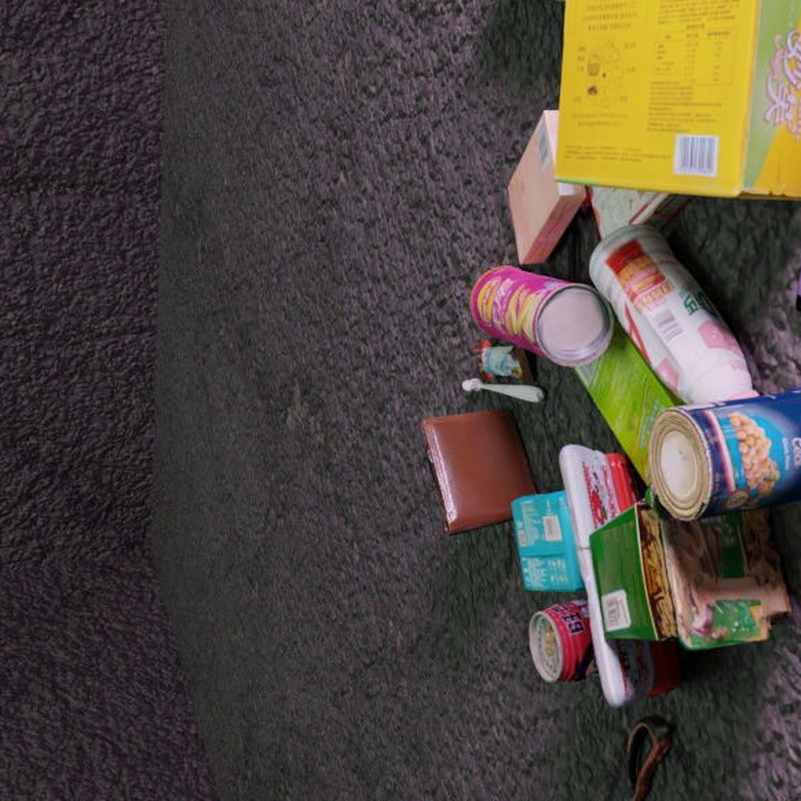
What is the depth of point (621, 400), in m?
1.054
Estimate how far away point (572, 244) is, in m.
1.148
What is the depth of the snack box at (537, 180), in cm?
115.4
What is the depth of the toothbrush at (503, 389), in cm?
131.7
